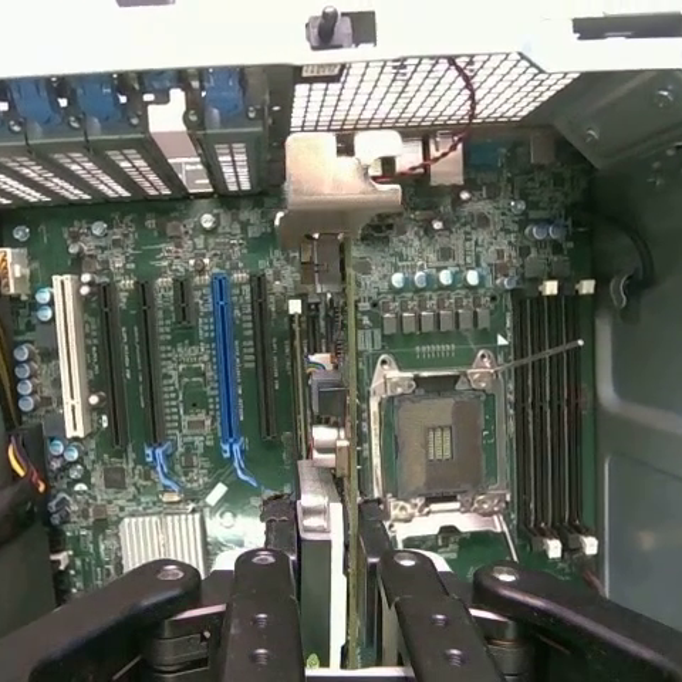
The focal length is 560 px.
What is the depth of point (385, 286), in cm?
30.7
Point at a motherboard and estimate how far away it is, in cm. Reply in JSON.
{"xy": [183, 363], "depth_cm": 30.6}
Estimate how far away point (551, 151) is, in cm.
28.2
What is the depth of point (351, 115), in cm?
24.8
